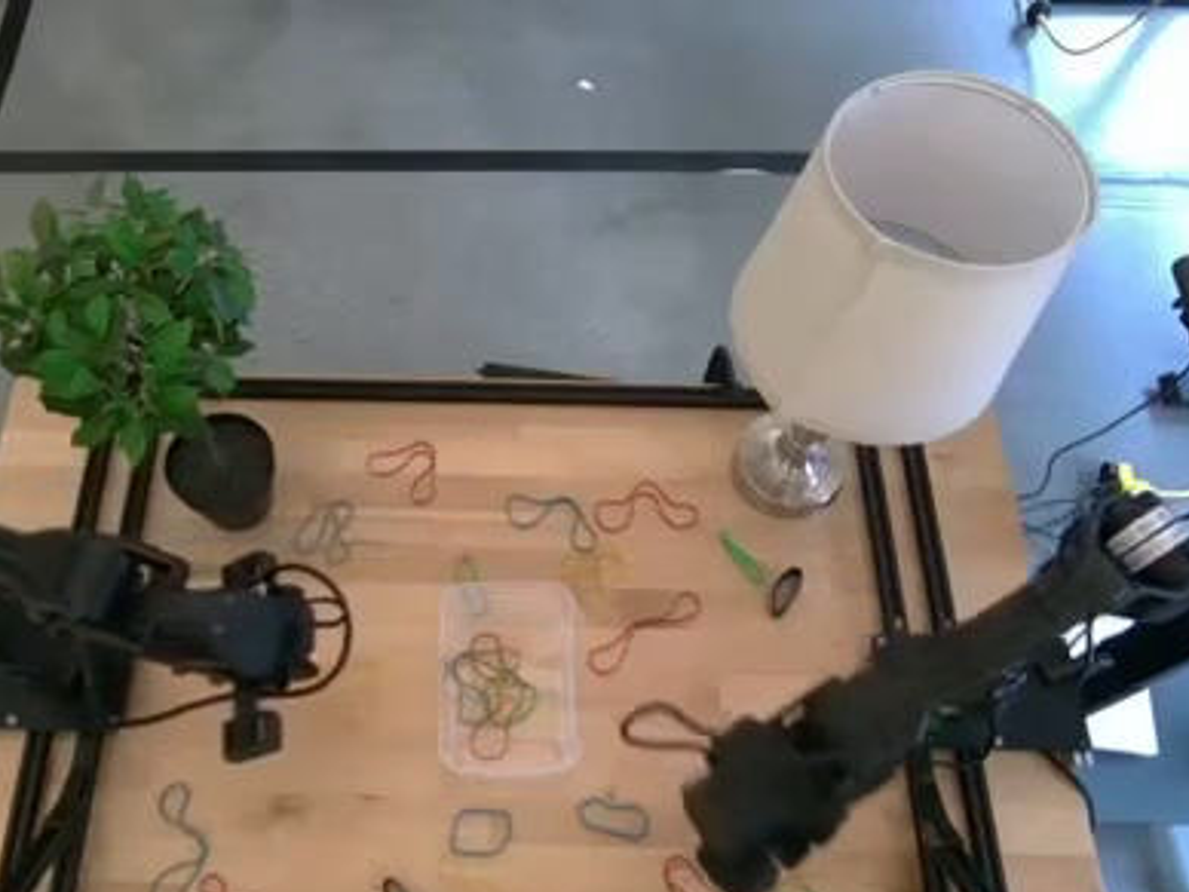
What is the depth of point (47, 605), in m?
0.686
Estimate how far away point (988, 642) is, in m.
0.656
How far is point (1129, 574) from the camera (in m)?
0.685
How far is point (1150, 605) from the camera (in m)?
0.652
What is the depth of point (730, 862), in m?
0.797
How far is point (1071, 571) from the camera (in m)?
0.643
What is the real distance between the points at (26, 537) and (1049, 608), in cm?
70.9
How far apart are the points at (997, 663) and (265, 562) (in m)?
0.578
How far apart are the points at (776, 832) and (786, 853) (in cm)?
1.8
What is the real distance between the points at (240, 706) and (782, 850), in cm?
46.8
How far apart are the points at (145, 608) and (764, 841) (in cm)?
52.8
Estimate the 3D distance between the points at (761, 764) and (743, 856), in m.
0.115
